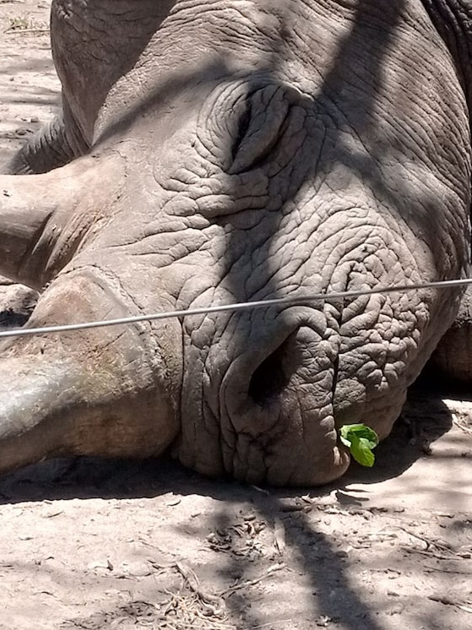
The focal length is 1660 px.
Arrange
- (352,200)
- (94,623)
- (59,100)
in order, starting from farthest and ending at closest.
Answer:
(59,100) > (352,200) > (94,623)

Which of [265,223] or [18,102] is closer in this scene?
[265,223]

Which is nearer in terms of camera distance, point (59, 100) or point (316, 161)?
point (316, 161)

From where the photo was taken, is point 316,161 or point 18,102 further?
point 18,102

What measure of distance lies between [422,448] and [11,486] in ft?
3.73

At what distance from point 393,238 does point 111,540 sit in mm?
1021

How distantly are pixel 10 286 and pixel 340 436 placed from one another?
2013mm

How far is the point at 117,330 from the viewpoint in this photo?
12.2 feet

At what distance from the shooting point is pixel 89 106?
4.83m

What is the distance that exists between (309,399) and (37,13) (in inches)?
252

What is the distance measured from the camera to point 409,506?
4.08 metres

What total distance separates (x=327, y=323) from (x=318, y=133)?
529mm

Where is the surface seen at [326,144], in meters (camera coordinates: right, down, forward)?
(0.22, -0.42, 4.12)

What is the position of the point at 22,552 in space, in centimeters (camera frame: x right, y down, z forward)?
(-47, 52, 368)

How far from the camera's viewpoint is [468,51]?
16.1ft

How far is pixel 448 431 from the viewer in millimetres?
4597

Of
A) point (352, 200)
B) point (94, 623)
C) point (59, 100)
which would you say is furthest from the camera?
point (59, 100)

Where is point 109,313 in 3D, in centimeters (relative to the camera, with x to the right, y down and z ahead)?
(-28, 0, 375)

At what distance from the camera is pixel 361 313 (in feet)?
12.9

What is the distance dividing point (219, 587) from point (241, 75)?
130 cm

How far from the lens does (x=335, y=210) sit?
401 cm

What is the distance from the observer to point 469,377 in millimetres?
4844

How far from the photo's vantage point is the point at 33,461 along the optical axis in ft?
12.2
